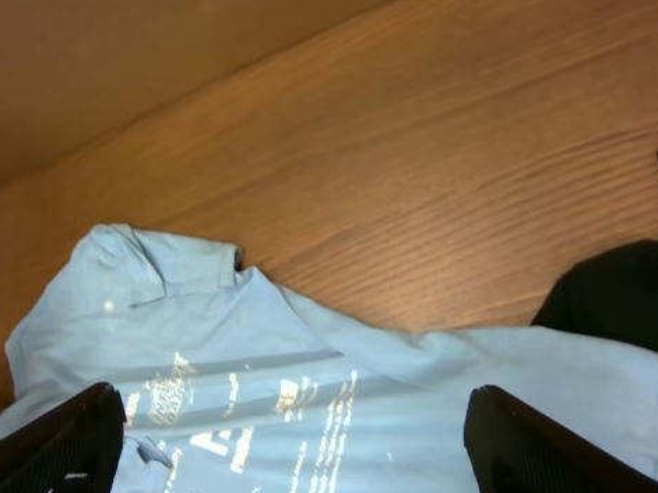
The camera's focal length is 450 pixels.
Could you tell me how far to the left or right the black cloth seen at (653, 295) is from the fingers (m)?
right: 0.299 m

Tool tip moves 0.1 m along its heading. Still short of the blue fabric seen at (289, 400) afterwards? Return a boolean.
true

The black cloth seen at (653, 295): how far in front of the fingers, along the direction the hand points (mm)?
around 253 mm

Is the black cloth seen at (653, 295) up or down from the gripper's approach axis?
down

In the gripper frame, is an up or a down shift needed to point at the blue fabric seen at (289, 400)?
down

